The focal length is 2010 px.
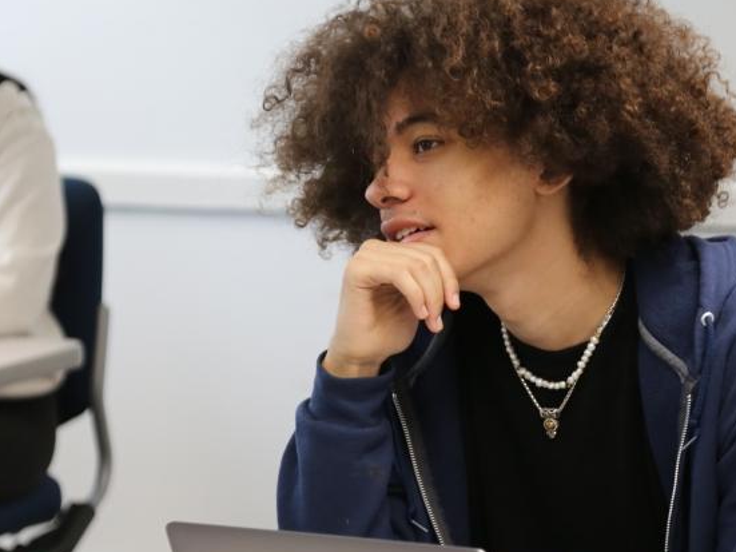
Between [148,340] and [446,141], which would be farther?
[148,340]

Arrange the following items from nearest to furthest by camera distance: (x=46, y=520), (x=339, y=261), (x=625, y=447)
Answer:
(x=625, y=447), (x=46, y=520), (x=339, y=261)

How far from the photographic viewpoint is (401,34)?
1.99 metres

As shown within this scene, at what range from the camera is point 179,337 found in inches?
165

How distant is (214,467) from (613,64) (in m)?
2.41

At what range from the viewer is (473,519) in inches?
77.2

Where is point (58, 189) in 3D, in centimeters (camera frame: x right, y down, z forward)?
(-52, -15, 341)

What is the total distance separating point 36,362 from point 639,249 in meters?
1.35

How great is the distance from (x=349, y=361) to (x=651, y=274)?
30 cm

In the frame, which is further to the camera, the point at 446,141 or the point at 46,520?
the point at 46,520

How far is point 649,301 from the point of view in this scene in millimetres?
1893

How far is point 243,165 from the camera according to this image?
13.3 feet

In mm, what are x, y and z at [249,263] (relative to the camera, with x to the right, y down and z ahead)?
(-241, -24, 4103)

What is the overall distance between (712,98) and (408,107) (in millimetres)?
308

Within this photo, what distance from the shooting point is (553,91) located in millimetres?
1919

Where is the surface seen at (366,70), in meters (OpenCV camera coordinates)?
(0.00, -0.20, 2.00)

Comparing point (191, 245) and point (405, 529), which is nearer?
point (405, 529)

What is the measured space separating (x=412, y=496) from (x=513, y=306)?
0.21m

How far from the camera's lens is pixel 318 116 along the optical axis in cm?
208

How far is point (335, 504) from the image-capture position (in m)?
1.90

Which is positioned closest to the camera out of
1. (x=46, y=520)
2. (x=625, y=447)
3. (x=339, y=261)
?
(x=625, y=447)

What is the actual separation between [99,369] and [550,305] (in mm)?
1611

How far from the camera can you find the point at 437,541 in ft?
6.30
